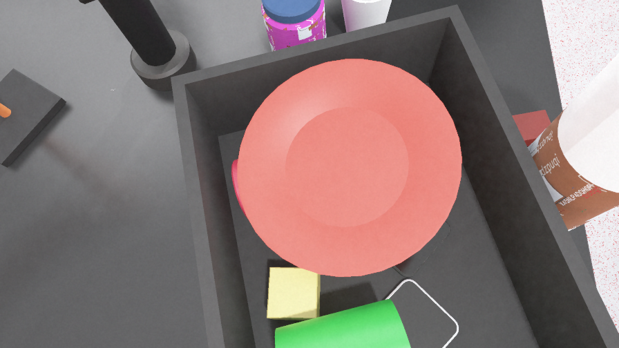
camera-to-block @ column 293, row 294 distance: 0.403 m
depth to the surface at column 157, row 141: 0.534 m
depth order the surface at column 394, row 295 vs the surface at column 280, row 253 - farther: the surface at column 394, row 295
the plate @ column 349, row 168 z-depth: 0.394 m
the surface at column 193, row 282 camera depth: 0.466 m
more distant: the surface at column 405, row 246 or the surface at column 101, row 188: the surface at column 101, row 188
camera depth of the surface at column 329, row 81: 0.412 m
